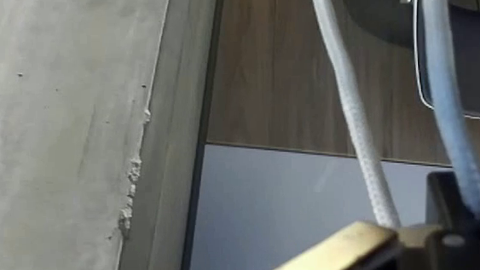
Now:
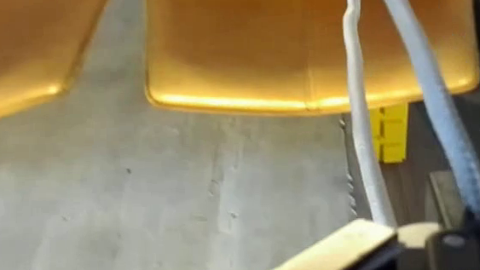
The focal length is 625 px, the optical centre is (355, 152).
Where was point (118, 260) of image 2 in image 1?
out of view
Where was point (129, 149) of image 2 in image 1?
out of view
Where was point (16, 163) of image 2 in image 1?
out of view
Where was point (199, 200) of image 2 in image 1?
out of view
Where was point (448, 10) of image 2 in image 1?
out of view
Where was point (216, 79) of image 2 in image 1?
out of view
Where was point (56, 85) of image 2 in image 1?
out of view
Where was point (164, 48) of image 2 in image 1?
out of view
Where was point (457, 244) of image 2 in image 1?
on the gripper
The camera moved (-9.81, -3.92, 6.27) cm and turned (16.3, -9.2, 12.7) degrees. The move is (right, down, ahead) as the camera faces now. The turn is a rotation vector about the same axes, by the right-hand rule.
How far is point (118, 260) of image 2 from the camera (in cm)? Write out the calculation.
Match in image 1: out of view, so can't triangulate
Estimated depth ~ 63.1 cm
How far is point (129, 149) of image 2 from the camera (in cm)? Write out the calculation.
Match in image 1: out of view, so can't triangulate
Estimated depth ~ 74.3 cm
